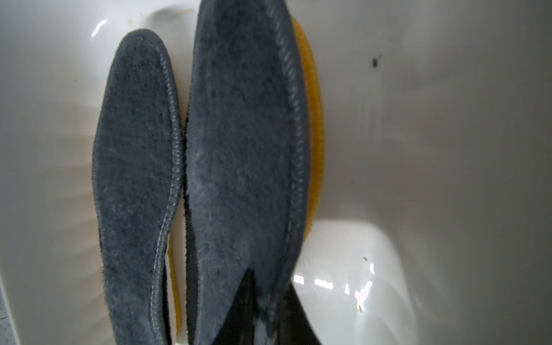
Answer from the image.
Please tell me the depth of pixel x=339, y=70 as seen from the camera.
around 9.1 cm

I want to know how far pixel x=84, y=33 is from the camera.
around 13.0 cm

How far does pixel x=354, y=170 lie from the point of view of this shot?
around 9.7 cm

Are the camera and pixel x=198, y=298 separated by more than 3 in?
yes

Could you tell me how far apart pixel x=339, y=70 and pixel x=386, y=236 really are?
around 7.9 cm

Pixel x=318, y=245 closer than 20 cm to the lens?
yes

